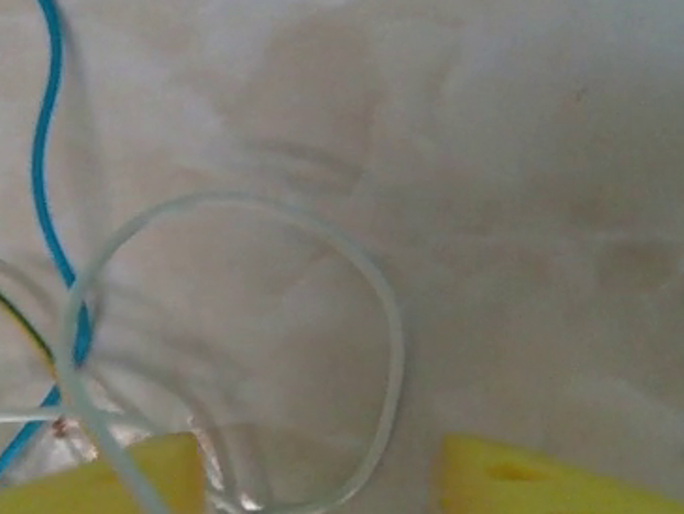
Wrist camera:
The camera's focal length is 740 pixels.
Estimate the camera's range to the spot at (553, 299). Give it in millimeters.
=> The camera is 100 millimeters from the spot at (553, 299).
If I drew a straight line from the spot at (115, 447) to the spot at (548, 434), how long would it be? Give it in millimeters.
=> It comes to 64 millimeters.
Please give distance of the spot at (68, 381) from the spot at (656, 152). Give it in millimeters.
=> The distance is about 94 millimeters.
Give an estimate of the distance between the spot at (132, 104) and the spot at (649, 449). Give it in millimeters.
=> Roughly 88 millimeters.
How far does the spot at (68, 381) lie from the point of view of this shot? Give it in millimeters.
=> The depth is 119 millimeters.
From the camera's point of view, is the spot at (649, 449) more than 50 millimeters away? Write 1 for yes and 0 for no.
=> 1
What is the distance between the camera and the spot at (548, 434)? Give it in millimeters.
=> 102 millimeters from the camera.
